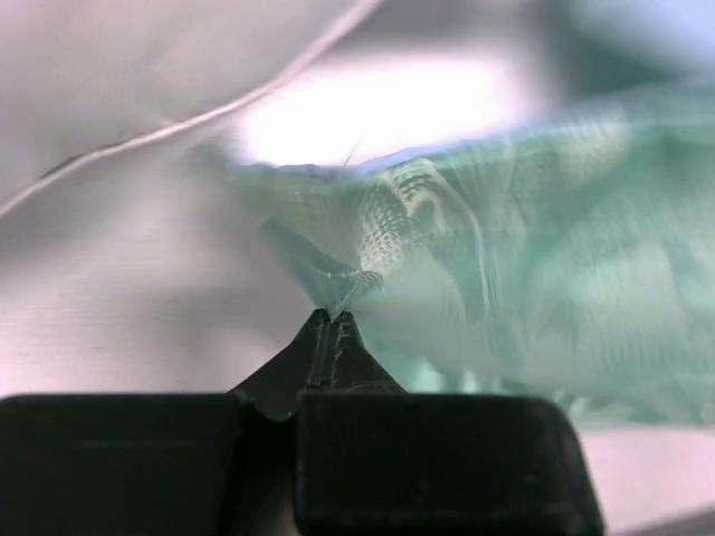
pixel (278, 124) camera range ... 0.222 m
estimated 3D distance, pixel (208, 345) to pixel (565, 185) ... 0.240 m
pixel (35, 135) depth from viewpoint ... 0.186 m
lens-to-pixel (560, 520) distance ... 0.029 m
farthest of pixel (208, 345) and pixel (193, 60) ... Pixel (208, 345)
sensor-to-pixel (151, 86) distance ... 0.197 m
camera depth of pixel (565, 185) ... 0.281 m
